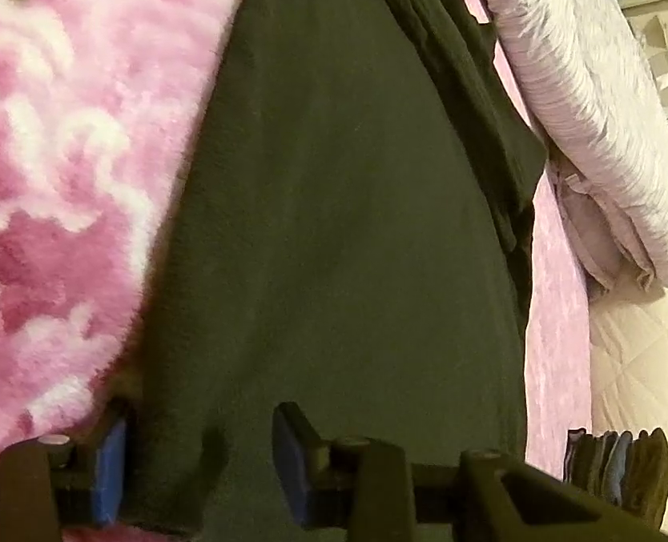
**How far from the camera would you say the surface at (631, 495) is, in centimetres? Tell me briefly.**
83.5 cm.

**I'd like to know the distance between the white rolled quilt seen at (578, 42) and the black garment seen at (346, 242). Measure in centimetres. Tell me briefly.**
Roughly 96.7 cm in a straight line.

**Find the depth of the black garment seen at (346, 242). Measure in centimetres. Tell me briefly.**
25.0 cm from the camera.

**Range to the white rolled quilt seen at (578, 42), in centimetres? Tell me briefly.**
Estimated at 99.3 cm.

